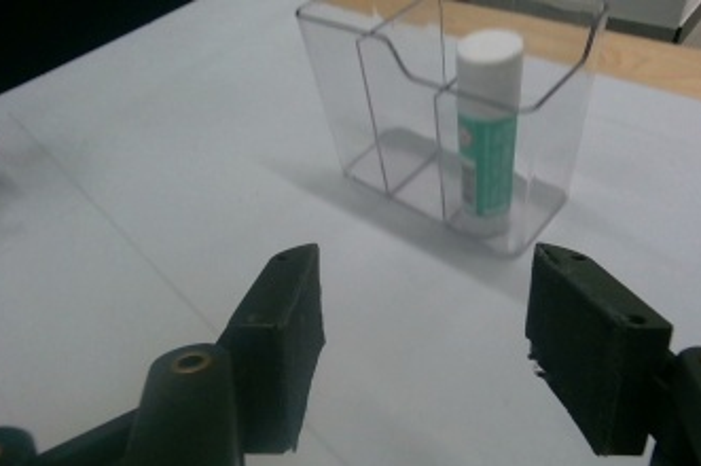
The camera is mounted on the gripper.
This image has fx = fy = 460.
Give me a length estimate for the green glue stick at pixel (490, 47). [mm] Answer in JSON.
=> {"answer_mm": 94}
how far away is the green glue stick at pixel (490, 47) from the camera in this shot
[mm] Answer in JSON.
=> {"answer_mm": 175}
